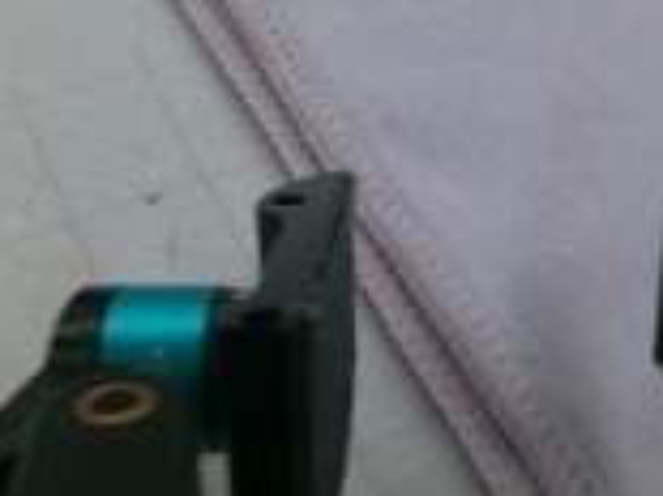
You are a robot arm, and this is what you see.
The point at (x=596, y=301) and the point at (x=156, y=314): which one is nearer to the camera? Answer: The point at (x=156, y=314).
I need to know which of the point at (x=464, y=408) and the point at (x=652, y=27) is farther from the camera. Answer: The point at (x=652, y=27).
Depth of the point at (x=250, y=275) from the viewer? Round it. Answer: 5 inches.
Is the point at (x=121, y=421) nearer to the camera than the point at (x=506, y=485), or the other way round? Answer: The point at (x=121, y=421).
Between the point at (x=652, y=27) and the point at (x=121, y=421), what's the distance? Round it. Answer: 6 inches.
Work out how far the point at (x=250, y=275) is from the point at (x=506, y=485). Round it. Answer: 2 inches.
